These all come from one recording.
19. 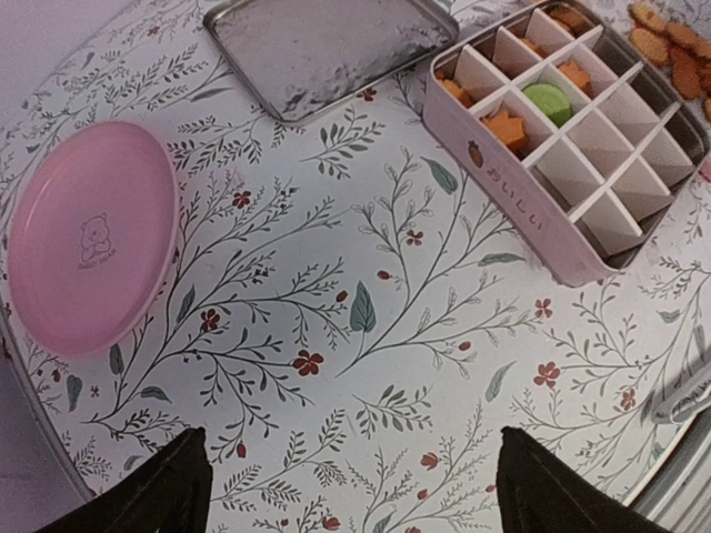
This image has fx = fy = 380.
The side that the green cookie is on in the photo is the right.
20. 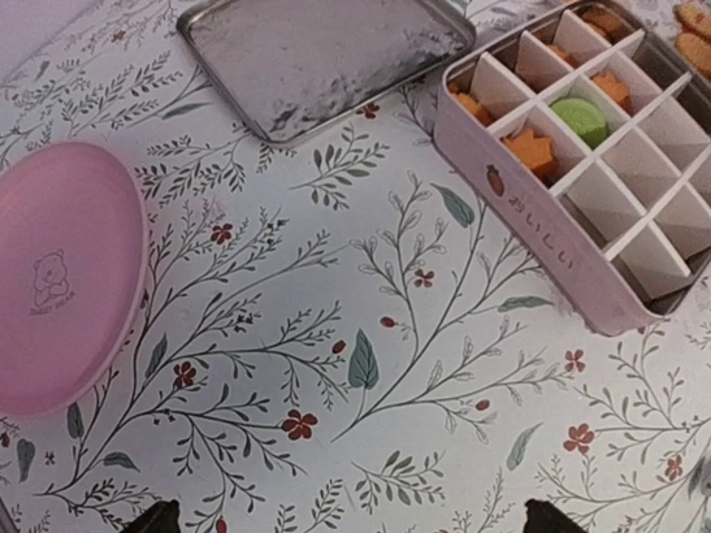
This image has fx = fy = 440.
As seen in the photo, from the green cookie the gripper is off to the left.
